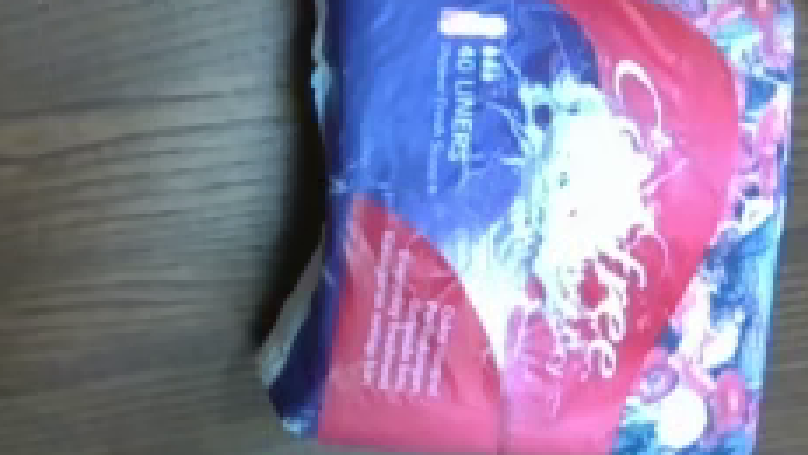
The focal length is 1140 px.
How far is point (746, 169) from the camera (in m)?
0.29
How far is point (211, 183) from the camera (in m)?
0.34
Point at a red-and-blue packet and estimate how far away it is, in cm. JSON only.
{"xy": [529, 306], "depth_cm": 28.0}
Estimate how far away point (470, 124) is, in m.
0.28
